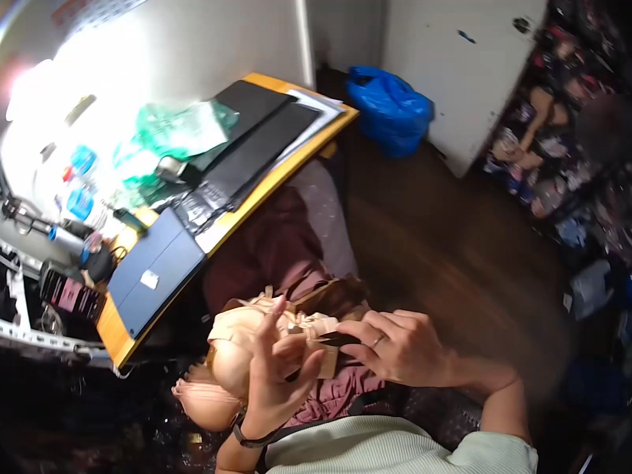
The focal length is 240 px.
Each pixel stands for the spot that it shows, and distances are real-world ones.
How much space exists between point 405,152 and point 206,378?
134.1 cm

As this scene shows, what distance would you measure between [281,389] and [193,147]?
0.520 metres

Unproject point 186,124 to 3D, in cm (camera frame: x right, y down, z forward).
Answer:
(-29.6, -25.8, 45.4)

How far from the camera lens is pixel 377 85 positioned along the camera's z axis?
1.088m

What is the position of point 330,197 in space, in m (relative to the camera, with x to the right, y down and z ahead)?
(0.045, -0.126, 0.761)

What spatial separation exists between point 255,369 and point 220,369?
0.541 feet

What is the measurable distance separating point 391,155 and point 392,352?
1.221 metres

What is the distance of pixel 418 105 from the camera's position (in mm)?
1125

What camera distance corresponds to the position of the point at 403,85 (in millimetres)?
1129

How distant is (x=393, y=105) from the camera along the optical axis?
1.063m

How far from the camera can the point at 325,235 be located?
29.66 inches

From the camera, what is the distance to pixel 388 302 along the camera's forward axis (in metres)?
1.256

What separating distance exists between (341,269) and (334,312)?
1.177 ft

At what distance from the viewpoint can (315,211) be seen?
743mm

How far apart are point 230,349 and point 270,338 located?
0.162 m

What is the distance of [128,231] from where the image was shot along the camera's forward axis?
43.6cm

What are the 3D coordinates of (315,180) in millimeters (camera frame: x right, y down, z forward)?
(0, -178, 758)

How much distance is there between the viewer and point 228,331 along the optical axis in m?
0.358
